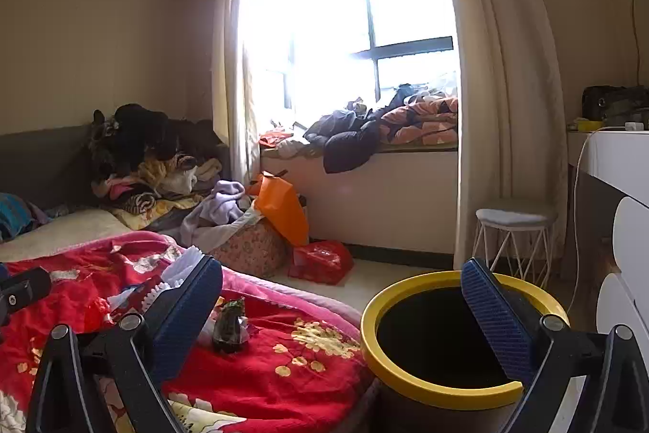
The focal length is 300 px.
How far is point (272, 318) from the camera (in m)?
0.39
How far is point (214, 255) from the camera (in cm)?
145.8
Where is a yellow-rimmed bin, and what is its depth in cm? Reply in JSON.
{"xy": [446, 348], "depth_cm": 42.7}
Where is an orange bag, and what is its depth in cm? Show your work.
Location: (282, 209)
Opposite edges: (260, 184), (308, 231)
Apparent size = √((308 - 260)² + (231 - 184)²) = 67 px
Actual size ≈ 40.4 cm
Depth = focal length · actual size / apparent size = 300 · 40.4 / 67 = 180.9 cm
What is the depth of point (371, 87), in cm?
232.7
